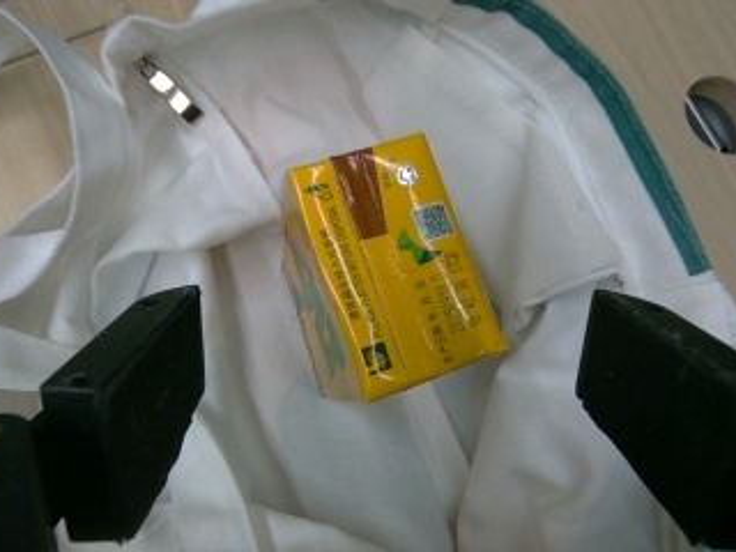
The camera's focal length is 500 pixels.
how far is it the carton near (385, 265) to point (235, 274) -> 12.2 centimetres
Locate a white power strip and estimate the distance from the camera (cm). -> This image doesn't seem to have a white power strip in it.
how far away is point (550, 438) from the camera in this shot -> 19.0 centimetres
